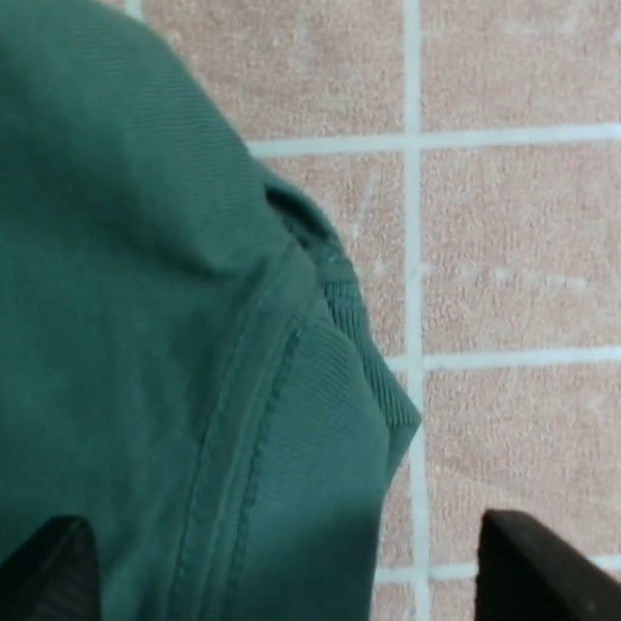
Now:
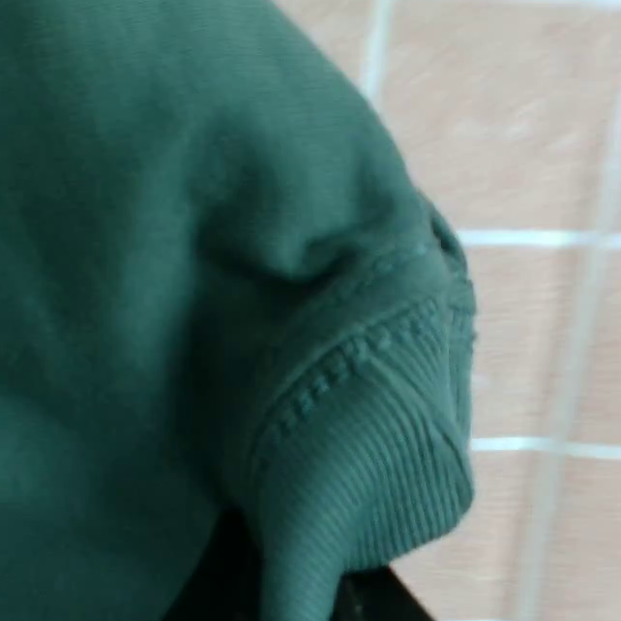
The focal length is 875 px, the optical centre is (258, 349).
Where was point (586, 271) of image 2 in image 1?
out of view
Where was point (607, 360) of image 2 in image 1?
out of view
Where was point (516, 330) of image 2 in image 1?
[611, 230]
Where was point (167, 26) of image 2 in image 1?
out of view
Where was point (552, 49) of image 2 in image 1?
out of view
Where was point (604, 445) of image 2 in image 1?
out of view
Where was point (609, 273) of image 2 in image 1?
out of view
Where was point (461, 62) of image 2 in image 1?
out of view
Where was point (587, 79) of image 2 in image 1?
out of view
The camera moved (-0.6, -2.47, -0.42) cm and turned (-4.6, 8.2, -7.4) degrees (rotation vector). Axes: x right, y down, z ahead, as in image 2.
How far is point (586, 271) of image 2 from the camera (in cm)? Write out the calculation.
Match in image 1: out of view, so can't triangulate
Depth: about 17.5 cm
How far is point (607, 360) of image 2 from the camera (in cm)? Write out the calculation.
Match in image 1: out of view, so can't triangulate
Depth: about 18.0 cm
